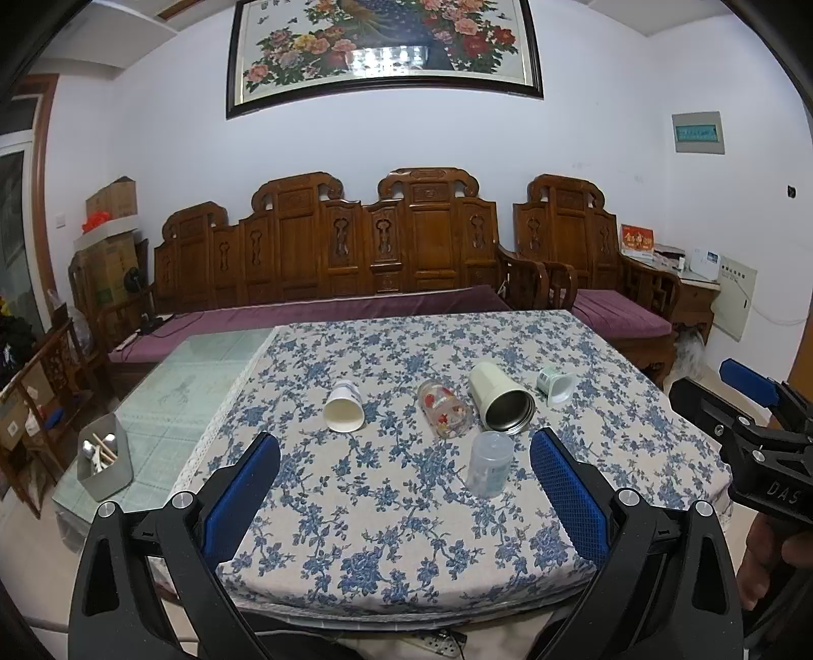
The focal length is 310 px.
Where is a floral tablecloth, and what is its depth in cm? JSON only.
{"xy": [386, 518], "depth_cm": 36.4}
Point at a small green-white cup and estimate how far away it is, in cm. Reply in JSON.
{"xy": [557, 385], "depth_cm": 54.0}
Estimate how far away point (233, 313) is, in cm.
146.9
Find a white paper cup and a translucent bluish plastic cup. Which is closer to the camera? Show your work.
White paper cup: at (344, 407), depth ~ 50.7 cm
Translucent bluish plastic cup: at (491, 463), depth ~ 35.0 cm
Comparison: 35.0 < 50.7
Closer to the camera: translucent bluish plastic cup
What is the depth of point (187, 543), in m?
0.048
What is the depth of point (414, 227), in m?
1.520
